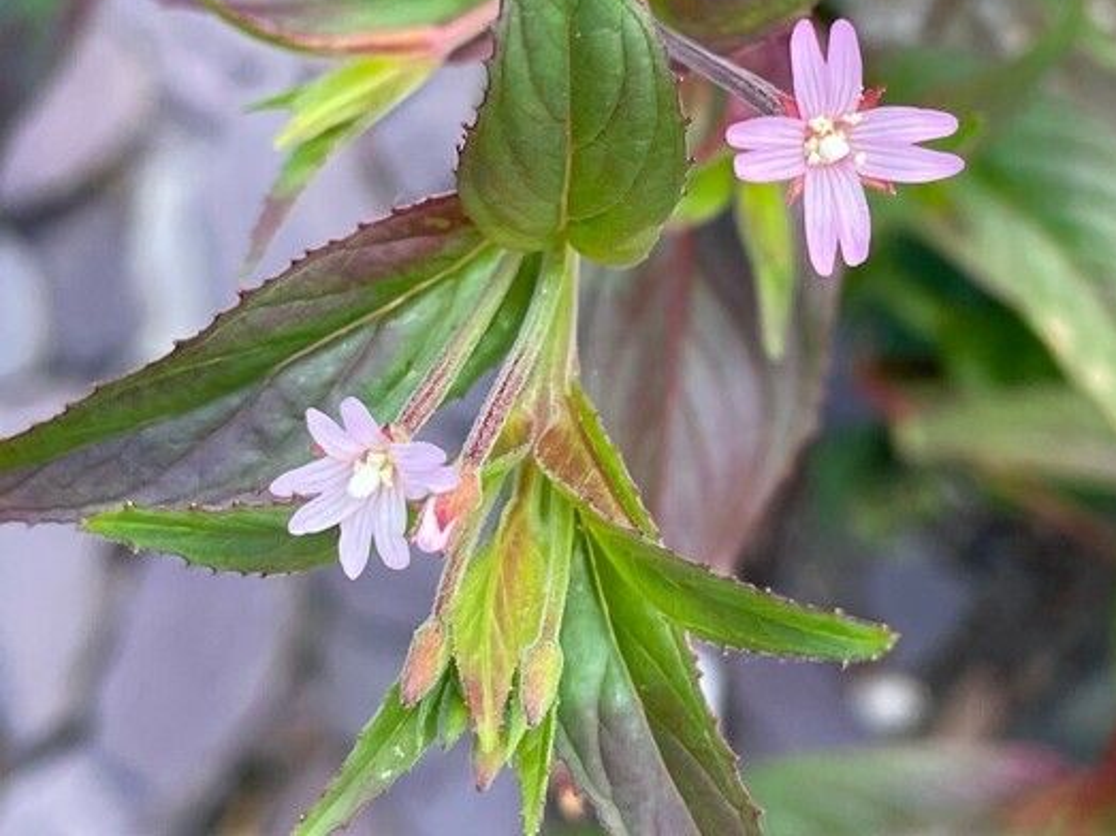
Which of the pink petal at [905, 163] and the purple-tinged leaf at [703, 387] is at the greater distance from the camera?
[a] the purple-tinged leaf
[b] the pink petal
[a] the purple-tinged leaf
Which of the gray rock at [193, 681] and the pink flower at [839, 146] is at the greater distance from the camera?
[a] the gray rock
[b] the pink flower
[a] the gray rock
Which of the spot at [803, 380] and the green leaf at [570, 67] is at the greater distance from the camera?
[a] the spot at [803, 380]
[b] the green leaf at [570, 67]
[a] the spot at [803, 380]
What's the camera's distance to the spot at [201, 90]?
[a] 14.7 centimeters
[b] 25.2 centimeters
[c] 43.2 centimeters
[b] 25.2 centimeters
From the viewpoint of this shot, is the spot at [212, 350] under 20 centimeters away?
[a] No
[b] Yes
[b] Yes
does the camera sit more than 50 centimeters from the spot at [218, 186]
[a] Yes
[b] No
[b] No
